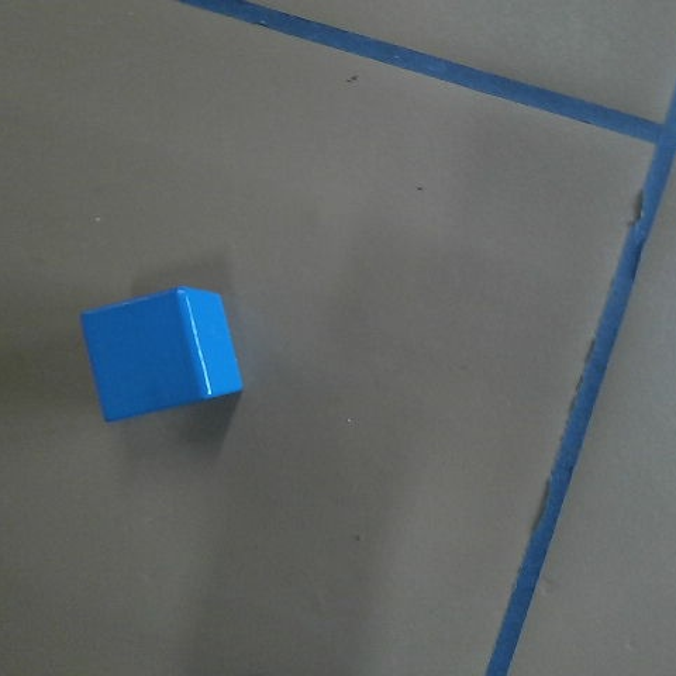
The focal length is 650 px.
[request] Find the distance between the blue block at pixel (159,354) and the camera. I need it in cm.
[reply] About 28.2 centimeters.
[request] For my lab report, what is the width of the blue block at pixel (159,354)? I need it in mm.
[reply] Around 64 millimeters, I'd say.
